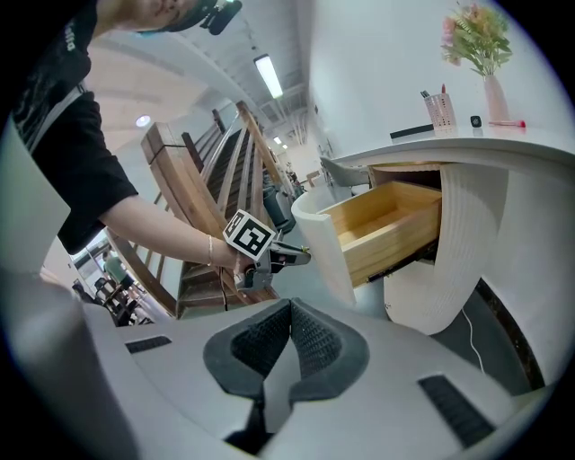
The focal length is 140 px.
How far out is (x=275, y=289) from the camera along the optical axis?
1176 mm

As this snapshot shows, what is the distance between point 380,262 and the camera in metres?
0.236

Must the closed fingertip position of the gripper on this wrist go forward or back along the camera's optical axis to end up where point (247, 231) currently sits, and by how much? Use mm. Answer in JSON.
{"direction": "forward", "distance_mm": 129}

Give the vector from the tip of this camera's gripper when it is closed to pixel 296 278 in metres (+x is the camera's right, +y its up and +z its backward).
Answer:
(0.063, -0.377, -1.091)

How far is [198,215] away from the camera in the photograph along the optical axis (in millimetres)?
569

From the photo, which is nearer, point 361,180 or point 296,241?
point 361,180

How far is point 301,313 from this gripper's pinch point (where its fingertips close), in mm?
24

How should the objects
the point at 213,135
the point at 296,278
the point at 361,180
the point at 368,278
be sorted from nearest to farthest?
the point at 368,278, the point at 361,180, the point at 296,278, the point at 213,135

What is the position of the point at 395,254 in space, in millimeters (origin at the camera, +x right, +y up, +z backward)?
(208, -47, -229)

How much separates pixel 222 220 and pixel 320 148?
376.7cm

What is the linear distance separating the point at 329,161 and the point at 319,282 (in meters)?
0.936

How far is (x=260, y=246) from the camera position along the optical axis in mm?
244

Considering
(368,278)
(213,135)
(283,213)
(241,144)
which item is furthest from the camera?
(213,135)

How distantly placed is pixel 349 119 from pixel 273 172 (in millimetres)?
1580

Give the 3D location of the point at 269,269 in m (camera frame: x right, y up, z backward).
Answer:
(-0.042, -0.077, -0.259)

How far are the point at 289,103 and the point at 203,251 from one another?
4.135 m

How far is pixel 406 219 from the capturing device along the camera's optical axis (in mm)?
201

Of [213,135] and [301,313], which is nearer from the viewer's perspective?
[301,313]

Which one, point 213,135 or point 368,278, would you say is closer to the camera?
point 368,278

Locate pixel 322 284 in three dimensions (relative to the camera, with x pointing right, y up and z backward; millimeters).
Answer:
(248, -425, -1024)

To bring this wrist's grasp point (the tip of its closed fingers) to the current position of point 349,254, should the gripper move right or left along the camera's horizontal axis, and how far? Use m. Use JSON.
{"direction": "right", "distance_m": 0.109}

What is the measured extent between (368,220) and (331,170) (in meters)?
0.700

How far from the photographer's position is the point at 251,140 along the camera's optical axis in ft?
6.133

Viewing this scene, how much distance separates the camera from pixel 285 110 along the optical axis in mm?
2983

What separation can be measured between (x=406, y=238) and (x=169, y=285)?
2.200 m

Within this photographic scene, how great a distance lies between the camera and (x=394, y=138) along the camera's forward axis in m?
0.263

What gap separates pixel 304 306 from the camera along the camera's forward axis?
9.2 centimetres
